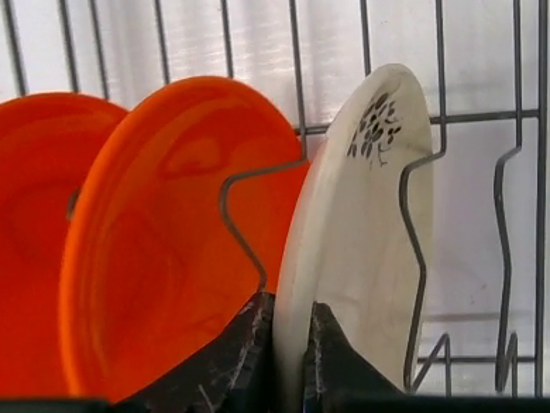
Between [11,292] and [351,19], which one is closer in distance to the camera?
[11,292]

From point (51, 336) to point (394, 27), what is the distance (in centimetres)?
19.1

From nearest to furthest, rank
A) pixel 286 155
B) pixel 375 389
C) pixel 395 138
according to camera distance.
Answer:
pixel 375 389, pixel 395 138, pixel 286 155

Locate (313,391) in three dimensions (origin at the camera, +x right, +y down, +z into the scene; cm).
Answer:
(0.6, 2.8, 8.3)

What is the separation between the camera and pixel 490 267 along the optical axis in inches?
10.09

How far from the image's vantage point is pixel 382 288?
7.53 inches

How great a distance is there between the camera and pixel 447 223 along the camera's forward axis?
0.258 metres

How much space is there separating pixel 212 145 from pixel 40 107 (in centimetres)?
6.0

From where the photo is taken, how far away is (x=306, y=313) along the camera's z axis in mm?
115

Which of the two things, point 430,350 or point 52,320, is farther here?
point 430,350

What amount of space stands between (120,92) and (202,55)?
4.7cm

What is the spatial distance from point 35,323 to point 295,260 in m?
0.118

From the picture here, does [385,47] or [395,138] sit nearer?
[395,138]

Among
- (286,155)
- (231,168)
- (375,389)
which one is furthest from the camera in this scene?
(286,155)

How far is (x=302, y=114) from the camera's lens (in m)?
0.262

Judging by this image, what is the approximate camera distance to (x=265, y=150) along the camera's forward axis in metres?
0.226

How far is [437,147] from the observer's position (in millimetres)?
254

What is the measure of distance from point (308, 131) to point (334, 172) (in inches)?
5.27

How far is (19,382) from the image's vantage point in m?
0.185

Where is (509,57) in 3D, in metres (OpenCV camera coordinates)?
(0.104, -0.066, 0.242)

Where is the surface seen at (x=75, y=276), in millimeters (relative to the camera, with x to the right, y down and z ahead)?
(-51, 18, 146)

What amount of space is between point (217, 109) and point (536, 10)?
5.80 inches

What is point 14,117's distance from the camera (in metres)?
0.191
